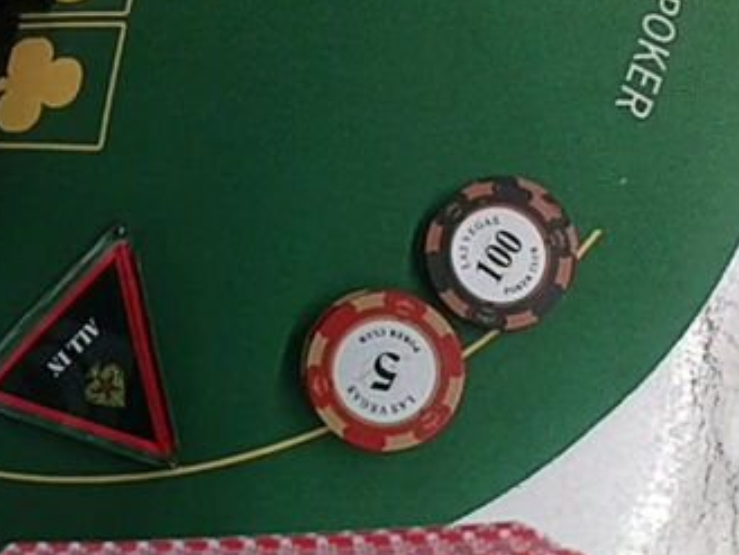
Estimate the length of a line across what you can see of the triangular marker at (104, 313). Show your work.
Physical size: about 5.6 cm
Edges: (64, 431), (129, 242)
Size in pixels = sqrt((129 - 64)^2 + (431 - 242)^2) = 200 px
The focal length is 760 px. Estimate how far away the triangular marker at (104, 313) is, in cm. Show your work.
Depth = focal length * physical size / size in pixels = 760 * 5.6 / 200 = 21.3 cm
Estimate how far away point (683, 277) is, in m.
0.191
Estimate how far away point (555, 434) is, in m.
0.196
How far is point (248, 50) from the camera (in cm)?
20.8
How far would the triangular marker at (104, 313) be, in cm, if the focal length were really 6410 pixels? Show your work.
Depth = focal length * physical size / size in pixels = 6410 * 5.6 / 200 = 179.5 cm
